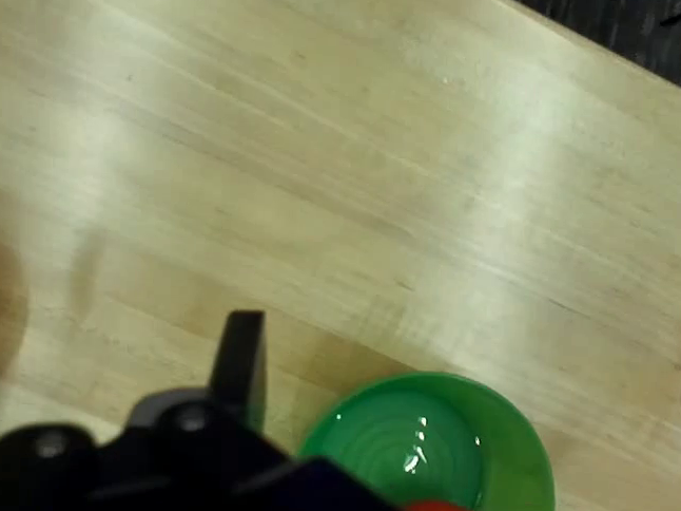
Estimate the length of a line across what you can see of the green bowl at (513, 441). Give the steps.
Real span ≈ 11.2 cm
Edges: (314, 425), (549, 459)
Span in the image = √((549 - 314)² + (459 - 425)²) = 237 px
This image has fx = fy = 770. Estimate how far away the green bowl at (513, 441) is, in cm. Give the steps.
Depth = focal length · real span / span in the image = 770 · 11.2 / 237 = 36.4 cm
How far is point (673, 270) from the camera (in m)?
0.388
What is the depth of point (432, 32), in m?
0.364
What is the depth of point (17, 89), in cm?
34.2
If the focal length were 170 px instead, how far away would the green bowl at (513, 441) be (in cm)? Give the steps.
Depth = focal length · real span / span in the image = 170 · 11.2 / 237 = 8.0 cm
